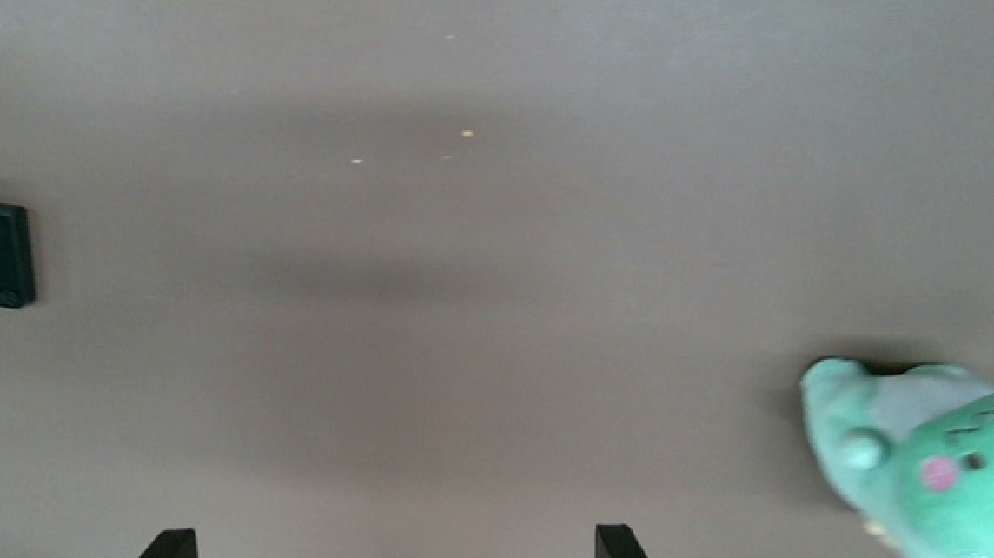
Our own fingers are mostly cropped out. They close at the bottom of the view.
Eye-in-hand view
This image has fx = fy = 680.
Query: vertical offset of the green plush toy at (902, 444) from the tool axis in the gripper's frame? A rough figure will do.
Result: down 2 inches
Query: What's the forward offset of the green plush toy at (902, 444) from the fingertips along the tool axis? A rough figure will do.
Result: 8 inches
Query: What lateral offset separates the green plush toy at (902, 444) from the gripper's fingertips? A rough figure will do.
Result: right 10 inches
